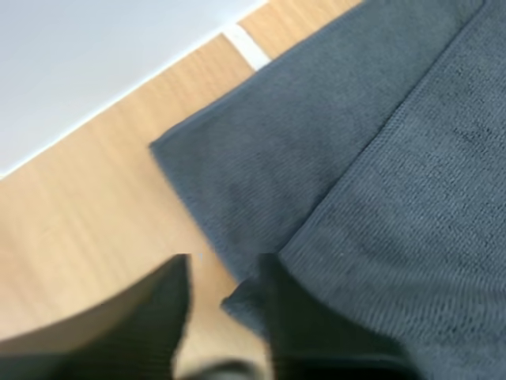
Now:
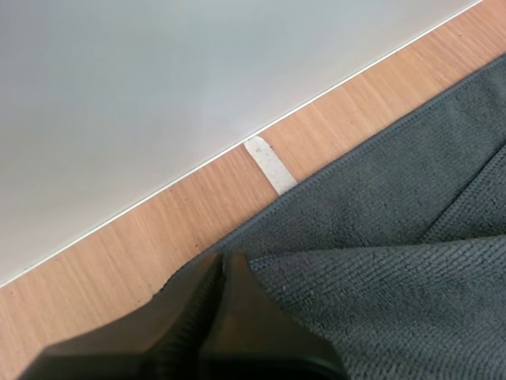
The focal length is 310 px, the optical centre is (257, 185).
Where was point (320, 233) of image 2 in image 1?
[292, 100]
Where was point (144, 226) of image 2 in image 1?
[142, 105]
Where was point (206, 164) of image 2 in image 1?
[191, 51]
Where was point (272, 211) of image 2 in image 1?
[249, 84]
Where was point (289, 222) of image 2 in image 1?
[265, 92]
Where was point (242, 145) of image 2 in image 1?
[221, 33]
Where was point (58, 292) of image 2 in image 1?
[76, 161]
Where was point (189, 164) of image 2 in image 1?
[176, 49]
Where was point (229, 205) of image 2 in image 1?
[213, 83]
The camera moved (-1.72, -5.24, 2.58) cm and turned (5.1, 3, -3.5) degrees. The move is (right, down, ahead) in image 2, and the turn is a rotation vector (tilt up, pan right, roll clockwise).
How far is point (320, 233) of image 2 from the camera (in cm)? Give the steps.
Same point in image 1: (292, 100)
Lens distortion: small
Without the rotation = (292, 100) rotated by (-5.1, -3, 3.5) degrees = (279, 131)
Shift in y = 131 - 233 = -102 px
Pixels from centre = 131 - 185 = -54 px
Depth = (focal length * move down - pixels from centre * move ahead) / shift = (310 * (-5.24) - (-54) * 2.58) / (-102) = (-1624.4 - (-139.32)) / (-102) = -1485.08 / (-102) = 14.6 cm
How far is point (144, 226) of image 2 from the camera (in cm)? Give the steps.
Same point in image 1: (142, 105)
Lens distortion: small
Without the rotation = (142, 105) rotated by (-5.1, -3, 3.5) degrees = (130, 125)
Shift in y = 125 - 226 = -101 px
Pixels from centre = 125 - 185 = -60 px
Depth = (focal length * move down - pixels from centre * move ahead) / shift = (310 * (-5.24) - (-60) * 2.58) / (-101) = (-1624.4 - (-154.8)) / (-101) = -1469.6 / (-101) = 14.6 cm
